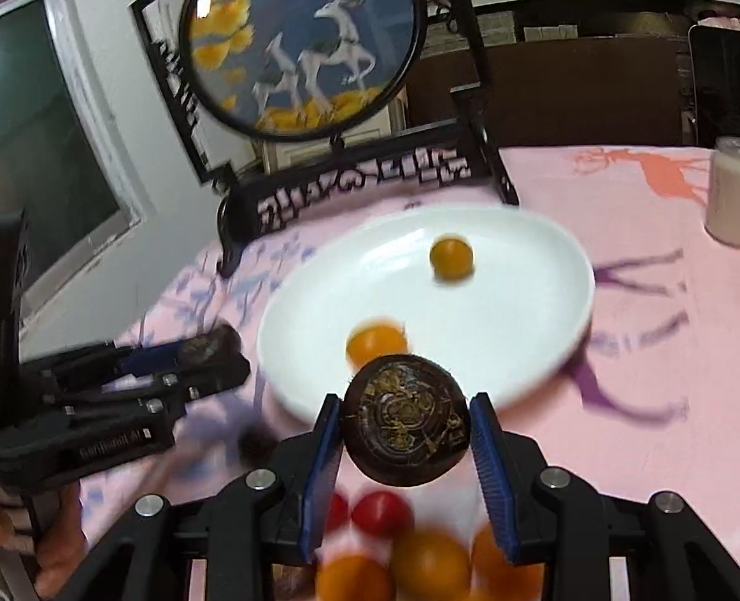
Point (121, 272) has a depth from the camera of 115 centimetres.
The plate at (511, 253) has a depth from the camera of 32 centimetres.
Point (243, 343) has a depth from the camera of 36 centimetres.
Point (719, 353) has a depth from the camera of 17 centimetres.
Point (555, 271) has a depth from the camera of 27 centimetres.
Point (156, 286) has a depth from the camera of 124 centimetres.
